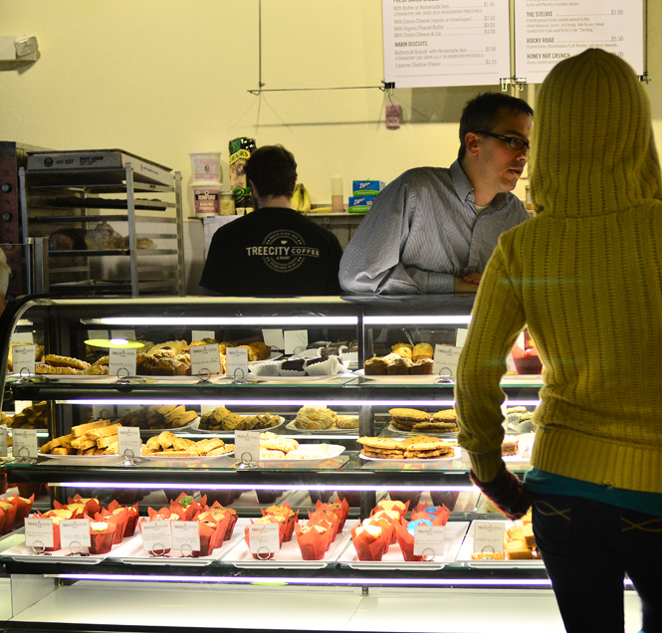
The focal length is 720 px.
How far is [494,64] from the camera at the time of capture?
5312 millimetres

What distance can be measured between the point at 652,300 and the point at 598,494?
1.27ft

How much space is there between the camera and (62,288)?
4.91 metres

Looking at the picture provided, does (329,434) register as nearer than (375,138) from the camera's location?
Yes

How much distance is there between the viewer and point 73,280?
5395mm

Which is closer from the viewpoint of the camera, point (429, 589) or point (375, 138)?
point (429, 589)

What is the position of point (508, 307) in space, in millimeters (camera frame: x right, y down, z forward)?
(361, -19, 1479)

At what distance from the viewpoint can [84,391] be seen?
104 inches

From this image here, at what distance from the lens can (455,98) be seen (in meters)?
5.57

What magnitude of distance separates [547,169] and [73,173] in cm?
414

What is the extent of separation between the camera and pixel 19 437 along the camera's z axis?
2.69 meters

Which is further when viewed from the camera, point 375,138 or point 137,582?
point 375,138

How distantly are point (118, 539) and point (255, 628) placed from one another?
635 mm

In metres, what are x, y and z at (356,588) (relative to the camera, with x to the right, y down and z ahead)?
(0.10, 1.00, 2.66)

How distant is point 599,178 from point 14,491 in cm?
257

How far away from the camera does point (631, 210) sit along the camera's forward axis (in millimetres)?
1395

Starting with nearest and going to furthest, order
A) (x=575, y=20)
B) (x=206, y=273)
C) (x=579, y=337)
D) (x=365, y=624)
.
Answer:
(x=579, y=337)
(x=365, y=624)
(x=206, y=273)
(x=575, y=20)

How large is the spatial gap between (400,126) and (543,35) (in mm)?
1207

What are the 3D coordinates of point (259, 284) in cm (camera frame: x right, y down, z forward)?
(-40, -18, 400)

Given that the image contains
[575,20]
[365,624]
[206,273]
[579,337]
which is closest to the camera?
[579,337]

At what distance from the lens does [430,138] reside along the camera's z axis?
562 centimetres

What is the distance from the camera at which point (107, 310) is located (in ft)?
8.68

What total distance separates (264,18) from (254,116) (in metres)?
0.77
